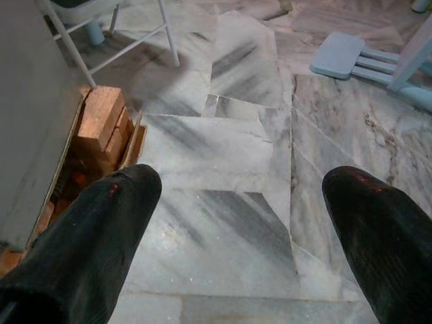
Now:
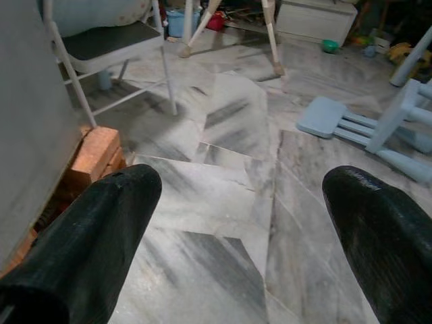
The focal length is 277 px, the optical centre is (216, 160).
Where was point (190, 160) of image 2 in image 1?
[200, 114]
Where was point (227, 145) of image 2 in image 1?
[238, 95]
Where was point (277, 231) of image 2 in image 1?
[298, 182]
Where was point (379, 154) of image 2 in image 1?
[402, 93]
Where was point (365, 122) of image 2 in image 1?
[385, 57]
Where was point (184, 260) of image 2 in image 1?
[207, 219]
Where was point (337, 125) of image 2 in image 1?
[354, 64]
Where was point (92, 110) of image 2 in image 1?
[89, 68]
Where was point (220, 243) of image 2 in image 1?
[241, 198]
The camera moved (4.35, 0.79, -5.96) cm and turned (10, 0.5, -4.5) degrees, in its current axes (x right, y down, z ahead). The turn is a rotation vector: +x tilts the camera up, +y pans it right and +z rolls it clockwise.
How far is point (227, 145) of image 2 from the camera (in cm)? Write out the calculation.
Same point in image 1: (238, 95)
Lens distortion: small
With the camera's turn undone = (238, 95) rotated by (-10, -0.5, 4.5) degrees = (238, 146)
Shift in x = 238 - 227 = 11 px
Pixels from centre = 238 - 216 = 22 px
Depth = (focal length · move right - pixels from centre · move ahead) / shift = (277 · 4.35 - 22 · (-5.96)) / 11 = (1204.95 - (-131.12)) / 11 = 1336.07 / 11 = 121.5 cm
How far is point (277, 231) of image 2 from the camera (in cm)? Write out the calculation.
Same point in image 1: (298, 182)
Lens distortion: small
With the camera's turn undone = (298, 182) rotated by (-10, -0.5, 4.5) degrees = (294, 238)
Shift in x = 294 - 277 = 17 px
Pixels from centre = 294 - 216 = 78 px
Depth = (focal length · move right - pixels from centre · move ahead) / shift = (277 · 4.35 - 78 · (-5.96)) / 17 = (1204.95 - (-464.88)) / 17 = 1669.83 / 17 = 98.2 cm
